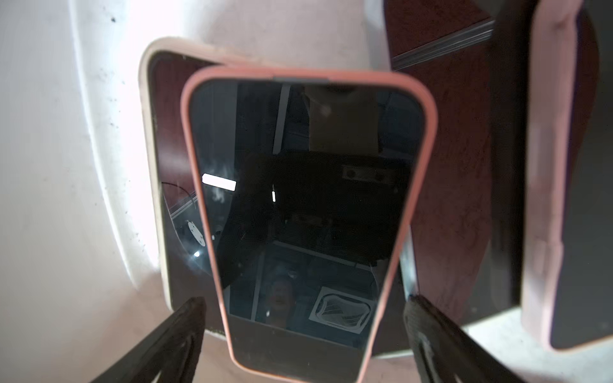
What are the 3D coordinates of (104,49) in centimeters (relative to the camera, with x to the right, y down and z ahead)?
(-9.8, -6.4, 10.6)

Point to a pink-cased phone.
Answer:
[298, 199]

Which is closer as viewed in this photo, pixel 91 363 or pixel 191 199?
pixel 191 199

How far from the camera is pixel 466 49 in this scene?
0.077 metres

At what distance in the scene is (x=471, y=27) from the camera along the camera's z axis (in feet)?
0.246

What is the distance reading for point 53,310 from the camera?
0.116 meters

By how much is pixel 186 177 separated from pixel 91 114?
0.070m

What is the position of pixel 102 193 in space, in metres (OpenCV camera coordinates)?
(-0.121, 0.002, 0.129)

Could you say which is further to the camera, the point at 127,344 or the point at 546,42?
the point at 127,344

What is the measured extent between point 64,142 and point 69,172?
0.015 meters

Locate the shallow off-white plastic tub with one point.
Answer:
[66, 166]

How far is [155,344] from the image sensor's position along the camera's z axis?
0.221 feet

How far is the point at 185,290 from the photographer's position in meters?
0.125

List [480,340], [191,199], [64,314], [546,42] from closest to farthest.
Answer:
[546,42]
[191,199]
[64,314]
[480,340]

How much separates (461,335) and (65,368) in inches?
7.70

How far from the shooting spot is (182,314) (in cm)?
8.1

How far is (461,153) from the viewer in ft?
0.292

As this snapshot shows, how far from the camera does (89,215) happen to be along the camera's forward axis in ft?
0.413

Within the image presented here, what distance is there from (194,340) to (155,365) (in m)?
0.023
